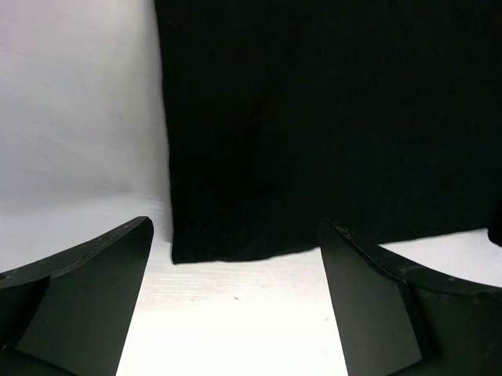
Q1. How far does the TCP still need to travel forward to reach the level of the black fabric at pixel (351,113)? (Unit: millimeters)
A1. The black fabric at pixel (351,113) is 75 mm ahead.

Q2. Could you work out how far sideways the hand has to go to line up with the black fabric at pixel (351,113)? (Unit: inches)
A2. Should be 2.8 in right.

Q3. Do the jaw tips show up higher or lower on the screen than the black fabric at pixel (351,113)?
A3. The jaw tips are lower in the 2D image.

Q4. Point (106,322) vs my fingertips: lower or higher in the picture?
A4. In the picture, point (106,322) appears lower than the fingertips.

